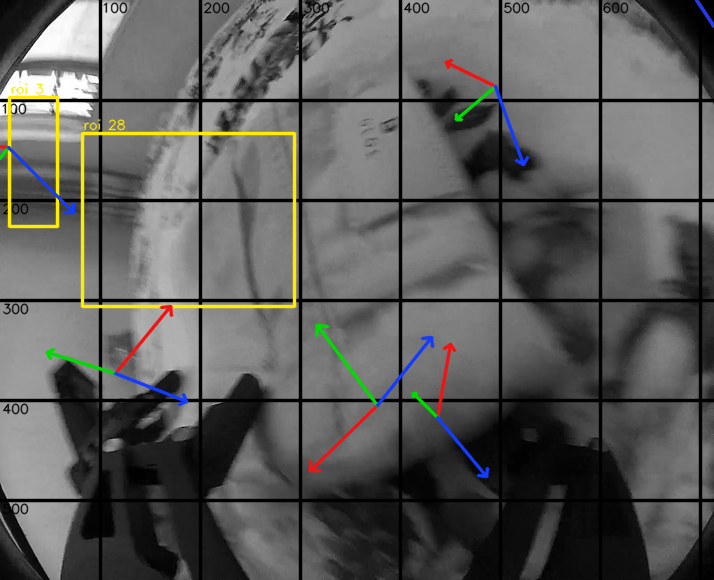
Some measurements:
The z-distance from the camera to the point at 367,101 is 77 millimeters.
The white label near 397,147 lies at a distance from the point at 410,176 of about 11 millimeters.
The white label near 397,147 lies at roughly 70 millimeters from the camera.
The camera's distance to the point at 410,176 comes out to 69 millimeters.
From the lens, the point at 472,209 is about 62 millimeters away.
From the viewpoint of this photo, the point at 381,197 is 74 millimeters away.
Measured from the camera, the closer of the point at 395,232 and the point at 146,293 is the point at 395,232.
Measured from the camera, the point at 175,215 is 159 millimeters away.
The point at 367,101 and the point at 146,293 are 232 millimeters apart.
